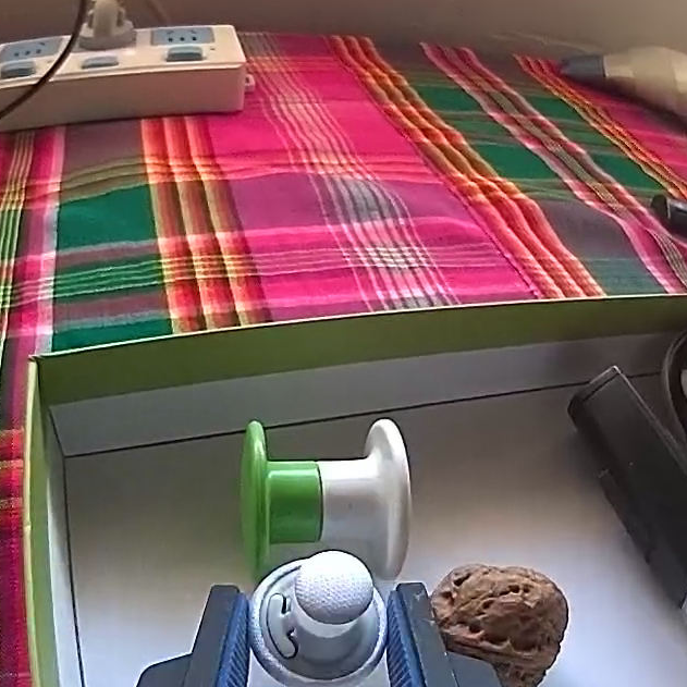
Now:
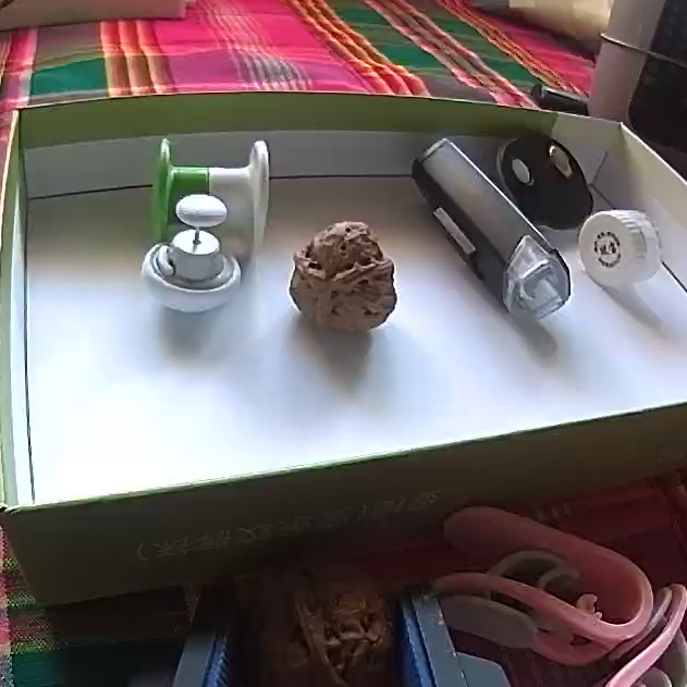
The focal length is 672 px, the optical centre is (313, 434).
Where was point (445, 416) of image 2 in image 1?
out of view
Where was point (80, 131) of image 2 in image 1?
[128, 376]
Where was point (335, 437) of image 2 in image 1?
out of view
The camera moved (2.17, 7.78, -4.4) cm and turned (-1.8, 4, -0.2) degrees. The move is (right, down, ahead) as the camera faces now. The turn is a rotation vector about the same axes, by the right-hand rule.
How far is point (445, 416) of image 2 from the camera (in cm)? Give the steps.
In image 1: out of view, so can't triangulate
Estimated depth ≈ 16.9 cm
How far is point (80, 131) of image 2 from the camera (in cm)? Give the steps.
In image 1: (128, 376)
Lens distortion: too large to triangulate
Estimated depth ≈ 18.5 cm
